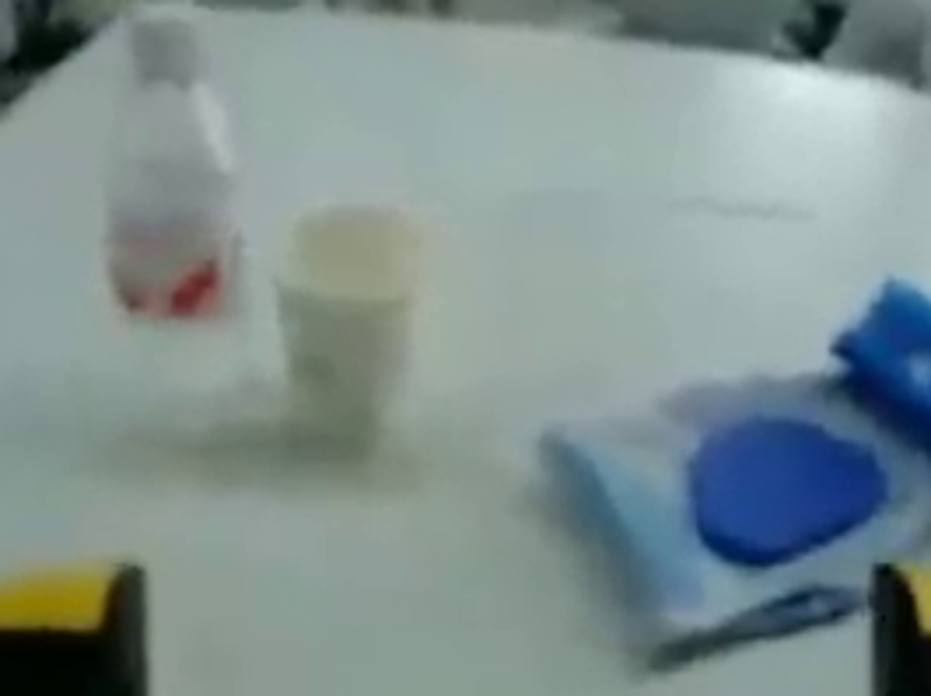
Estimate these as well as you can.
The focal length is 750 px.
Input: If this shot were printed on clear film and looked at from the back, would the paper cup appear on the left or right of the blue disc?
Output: right
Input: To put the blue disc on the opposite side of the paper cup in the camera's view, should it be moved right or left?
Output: left
